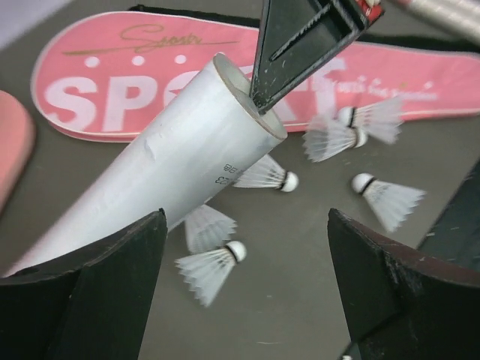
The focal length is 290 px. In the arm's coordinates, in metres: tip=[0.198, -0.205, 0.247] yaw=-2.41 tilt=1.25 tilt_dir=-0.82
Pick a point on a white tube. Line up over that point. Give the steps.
White tube: at (211, 130)
Spot straight below the gripper: (258, 265)
Offset right in the image ≈ -0.018 m
Offset up in the image ≈ 0.044 m
Image right, in the arm's axes = (cos(yaw), sin(yaw)) = (cos(-2.41), sin(-2.41)) = (-0.744, -0.668)
Image up, in the arm's axes = (-sin(yaw), cos(yaw)) = (0.668, -0.744)
Move = offset right · image right + offset up · image up = -0.018 · (-0.744, -0.668) + 0.044 · (0.668, -0.744) = (0.043, -0.021) m
Goal = tip + move = (0.198, -0.205) + (0.043, -0.021) = (0.241, -0.226) m
Length of the move = √(0.043² + (-0.021)²) = 0.048 m
Lined up to begin with (within 0.02 m)? 0.048 ≥ 0.02, so no
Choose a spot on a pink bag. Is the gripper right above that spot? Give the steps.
Pink bag: at (110, 71)
Spot straight below the gripper: (258, 265)
Offset right in the image ≈ -0.222 m
Offset up in the image ≈ 0.284 m
Image right, in the arm's axes = (cos(yaw), sin(yaw)) = (cos(-2.41), sin(-2.41)) = (-0.744, -0.668)
Image up, in the arm's axes = (-sin(yaw), cos(yaw)) = (0.668, -0.744)
Move = offset right · image right + offset up · image up = -0.222 · (-0.744, -0.668) + 0.284 · (0.668, -0.744) = (0.355, -0.063) m
Goal = tip + move = (0.198, -0.205) + (0.355, -0.063) = (0.553, -0.268) m
Length of the move = √(0.355² + (-0.063)²) = 0.361 m
Lined up (within 0.02 m)? 0.361 ≥ 0.02, so no
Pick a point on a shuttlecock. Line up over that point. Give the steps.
Shuttlecock: at (392, 202)
Spot straight below the gripper: (258, 265)
Offset right in the image ≈ 0.168 m
Offset up in the image ≈ 0.071 m
Image right, in the arm's axes = (cos(yaw), sin(yaw)) = (cos(-2.41), sin(-2.41)) = (-0.744, -0.668)
Image up, in the arm's axes = (-sin(yaw), cos(yaw)) = (0.668, -0.744)
Move = offset right · image right + offset up · image up = 0.168 · (-0.744, -0.668) + 0.071 · (0.668, -0.744) = (-0.078, -0.165) m
Goal = tip + move = (0.198, -0.205) + (-0.078, -0.165) = (0.120, -0.370) m
Length of the move = √((-0.078)² + (-0.165)²) = 0.183 m
Lined up to begin with (within 0.02 m)? 0.183 ≥ 0.02, so no
